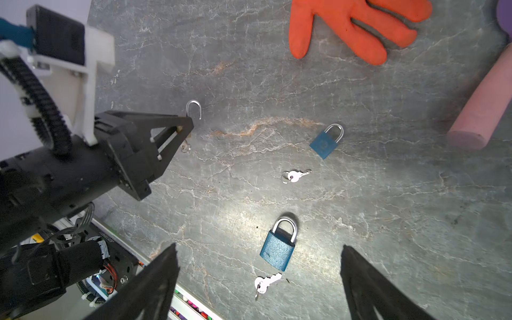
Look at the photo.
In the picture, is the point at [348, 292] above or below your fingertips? below
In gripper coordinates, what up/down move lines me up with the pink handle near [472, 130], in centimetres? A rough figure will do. 4 up
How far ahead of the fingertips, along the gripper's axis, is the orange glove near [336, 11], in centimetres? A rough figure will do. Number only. 20
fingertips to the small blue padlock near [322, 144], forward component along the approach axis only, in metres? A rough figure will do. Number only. 0.14
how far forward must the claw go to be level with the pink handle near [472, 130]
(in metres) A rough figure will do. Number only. 0.08
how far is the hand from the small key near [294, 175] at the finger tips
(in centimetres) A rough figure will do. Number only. 16
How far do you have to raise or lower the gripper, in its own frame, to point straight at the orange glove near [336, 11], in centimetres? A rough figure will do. 13 up
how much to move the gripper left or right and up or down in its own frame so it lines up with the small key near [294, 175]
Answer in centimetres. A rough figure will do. 5 right; 4 down
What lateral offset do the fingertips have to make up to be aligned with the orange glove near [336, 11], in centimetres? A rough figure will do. 10 right
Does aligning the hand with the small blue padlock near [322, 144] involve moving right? yes
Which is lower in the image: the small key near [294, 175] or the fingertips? the fingertips
